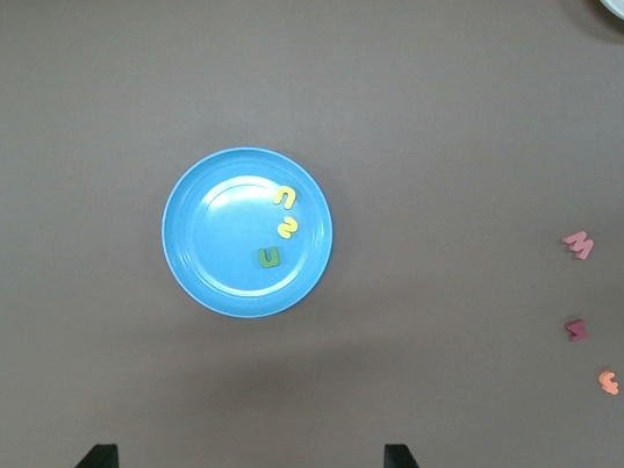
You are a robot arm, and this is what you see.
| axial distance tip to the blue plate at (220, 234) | 15.2 in |
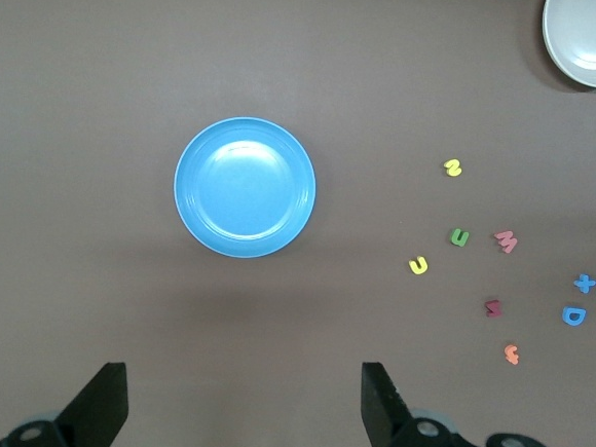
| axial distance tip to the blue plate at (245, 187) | 16.5 in |
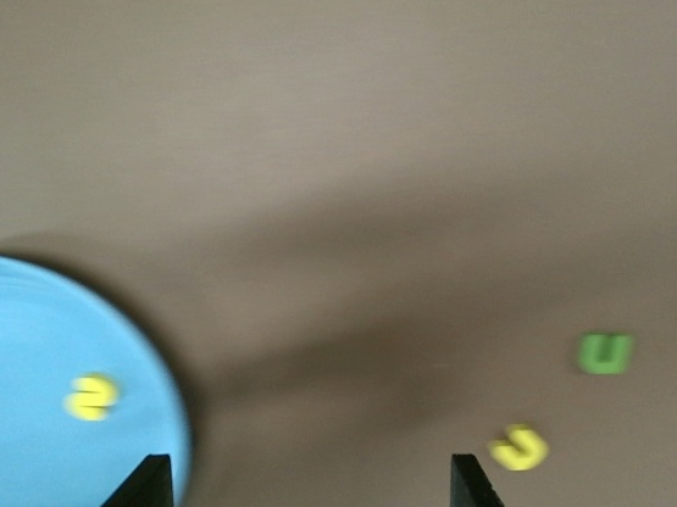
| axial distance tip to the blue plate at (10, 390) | 3.7 in |
